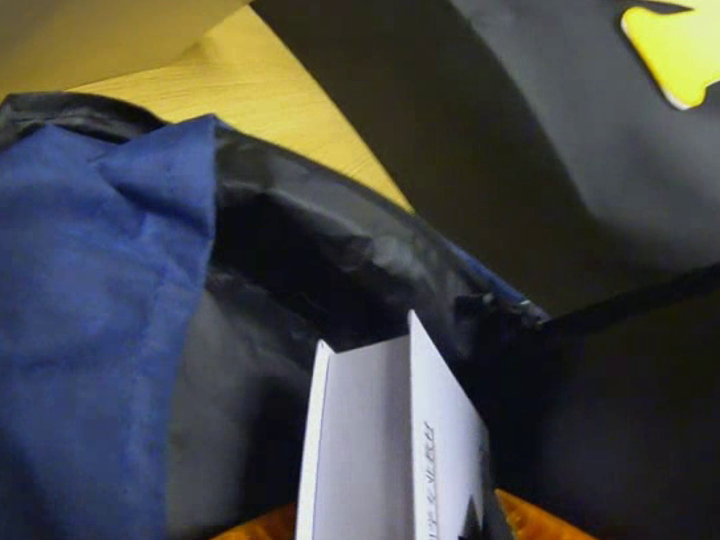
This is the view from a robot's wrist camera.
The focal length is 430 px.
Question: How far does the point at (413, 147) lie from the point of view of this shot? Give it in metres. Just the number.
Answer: 0.434

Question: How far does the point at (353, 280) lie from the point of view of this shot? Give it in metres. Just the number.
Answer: 0.161

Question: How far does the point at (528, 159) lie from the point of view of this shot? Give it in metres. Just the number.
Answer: 0.400

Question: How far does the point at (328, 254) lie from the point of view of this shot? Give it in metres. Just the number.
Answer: 0.156

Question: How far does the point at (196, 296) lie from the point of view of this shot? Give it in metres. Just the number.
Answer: 0.137

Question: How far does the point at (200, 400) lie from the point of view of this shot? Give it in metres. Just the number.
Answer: 0.128

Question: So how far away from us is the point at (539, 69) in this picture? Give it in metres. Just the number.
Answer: 0.354

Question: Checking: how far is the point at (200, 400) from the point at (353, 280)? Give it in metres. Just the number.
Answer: 0.074

